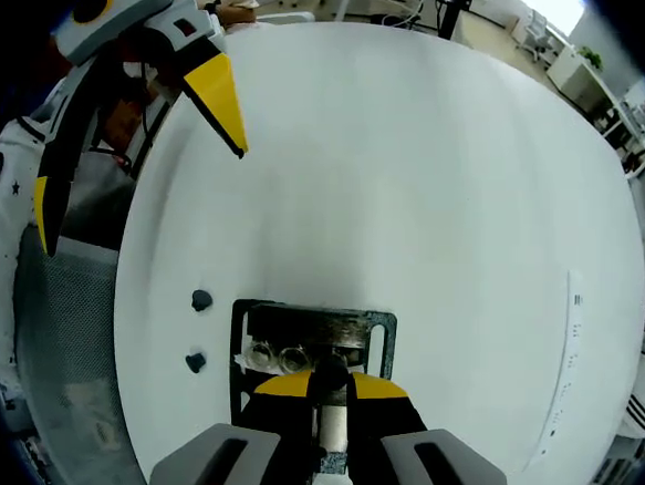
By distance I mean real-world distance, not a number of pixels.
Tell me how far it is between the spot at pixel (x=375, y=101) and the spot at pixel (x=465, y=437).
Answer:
Around 39 centimeters.
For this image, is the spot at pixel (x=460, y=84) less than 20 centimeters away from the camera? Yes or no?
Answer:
No
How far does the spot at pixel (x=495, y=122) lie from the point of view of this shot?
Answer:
23 centimeters from the camera.
